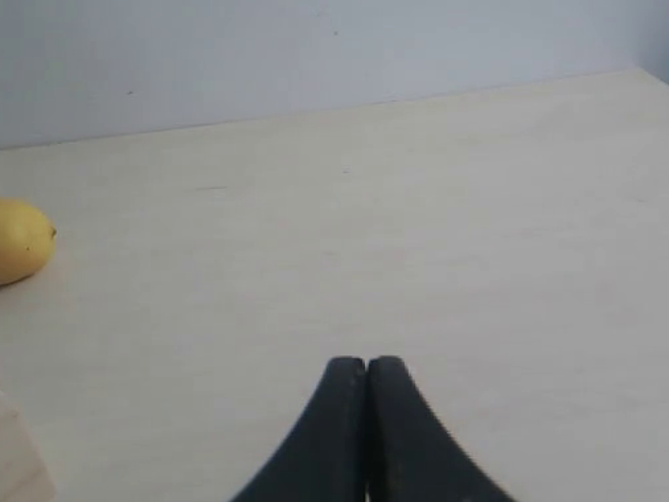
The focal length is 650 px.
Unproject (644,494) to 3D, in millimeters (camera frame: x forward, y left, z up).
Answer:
(290, -137, -107)

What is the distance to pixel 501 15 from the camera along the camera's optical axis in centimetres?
62.9

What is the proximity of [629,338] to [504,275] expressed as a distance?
0.282 ft

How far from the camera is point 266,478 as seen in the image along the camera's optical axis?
79 mm

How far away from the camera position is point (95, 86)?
0.640 metres

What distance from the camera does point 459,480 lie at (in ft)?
0.255

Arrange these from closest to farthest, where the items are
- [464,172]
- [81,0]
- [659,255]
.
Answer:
1. [659,255]
2. [464,172]
3. [81,0]

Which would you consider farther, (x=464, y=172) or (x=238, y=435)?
(x=464, y=172)

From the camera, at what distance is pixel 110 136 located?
66.6 cm

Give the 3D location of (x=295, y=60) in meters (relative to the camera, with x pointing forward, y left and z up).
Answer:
(0.638, 0.038, 0.188)

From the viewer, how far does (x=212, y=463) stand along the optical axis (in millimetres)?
329

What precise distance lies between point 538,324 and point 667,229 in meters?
0.140

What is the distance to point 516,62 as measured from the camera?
0.661 metres

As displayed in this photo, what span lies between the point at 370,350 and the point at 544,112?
1.162 ft

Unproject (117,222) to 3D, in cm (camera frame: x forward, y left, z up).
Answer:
(52.5, 17.2, 2.3)

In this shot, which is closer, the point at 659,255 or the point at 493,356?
the point at 493,356

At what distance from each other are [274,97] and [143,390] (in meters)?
0.371

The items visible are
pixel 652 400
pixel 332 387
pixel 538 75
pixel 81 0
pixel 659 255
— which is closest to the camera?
pixel 332 387

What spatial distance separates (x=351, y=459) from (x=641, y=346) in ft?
1.065

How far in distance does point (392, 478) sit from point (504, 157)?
1.646 feet

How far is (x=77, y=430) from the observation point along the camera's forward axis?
0.355 meters

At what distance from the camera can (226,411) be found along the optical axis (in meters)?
0.355

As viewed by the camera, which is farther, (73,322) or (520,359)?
(73,322)
